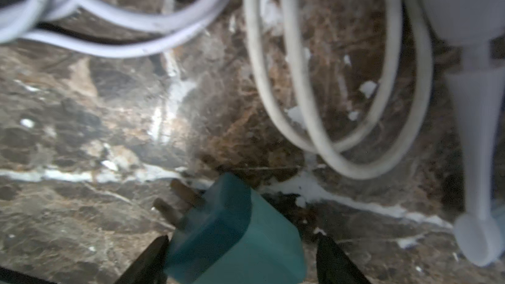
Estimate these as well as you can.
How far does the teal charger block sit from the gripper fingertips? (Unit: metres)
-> 0.02 metres
